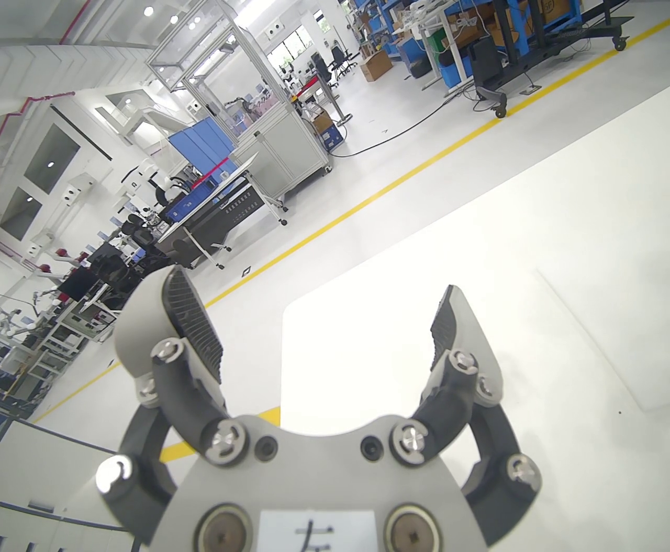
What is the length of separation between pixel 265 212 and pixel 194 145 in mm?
4767

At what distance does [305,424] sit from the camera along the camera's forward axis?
1.304ft

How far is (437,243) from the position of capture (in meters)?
0.465

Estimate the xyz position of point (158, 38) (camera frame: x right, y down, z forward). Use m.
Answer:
(-3.890, -5.540, 5.313)

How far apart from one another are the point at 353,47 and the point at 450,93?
530.5 centimetres

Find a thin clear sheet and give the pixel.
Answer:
(602,334)

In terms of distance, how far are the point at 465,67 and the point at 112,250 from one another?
5.392 meters

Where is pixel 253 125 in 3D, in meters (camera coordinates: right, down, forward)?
(-0.847, -1.760, 2.866)

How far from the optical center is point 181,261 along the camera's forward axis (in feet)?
13.114

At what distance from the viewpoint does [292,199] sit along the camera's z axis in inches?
126.87

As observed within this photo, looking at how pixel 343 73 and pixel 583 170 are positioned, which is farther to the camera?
pixel 343 73

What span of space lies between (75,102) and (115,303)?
4506mm

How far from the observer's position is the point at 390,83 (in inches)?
164.02

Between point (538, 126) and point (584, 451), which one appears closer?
point (584, 451)

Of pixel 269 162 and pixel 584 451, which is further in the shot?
pixel 269 162

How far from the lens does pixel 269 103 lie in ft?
9.550

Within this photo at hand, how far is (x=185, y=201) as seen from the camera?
110.62 inches

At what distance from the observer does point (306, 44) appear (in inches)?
230.86
